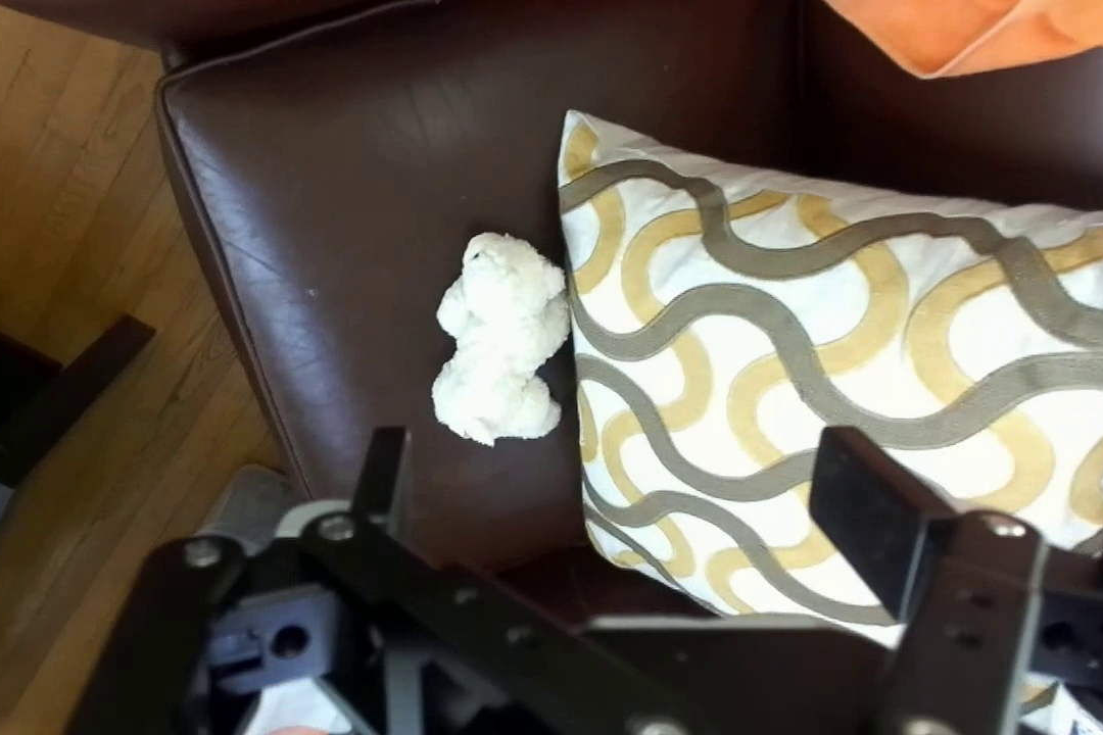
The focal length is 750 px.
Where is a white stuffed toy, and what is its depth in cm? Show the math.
Position in the image: (502, 312)
Endpoints: (496, 438), (507, 236)
Apparent size = sqrt((507 - 496)**2 + (438 - 236)**2) = 202 px
Actual size ~ 16.2 cm
Distance from the camera = focal length * actual size / apparent size = 750 * 16.2 / 202 = 60.1 cm
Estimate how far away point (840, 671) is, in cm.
8.7
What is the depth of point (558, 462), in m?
0.715
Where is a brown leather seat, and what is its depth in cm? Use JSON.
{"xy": [362, 136], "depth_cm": 58.3}
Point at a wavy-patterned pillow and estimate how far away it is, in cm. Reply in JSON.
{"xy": [798, 304], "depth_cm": 47.1}
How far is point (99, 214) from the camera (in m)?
1.041
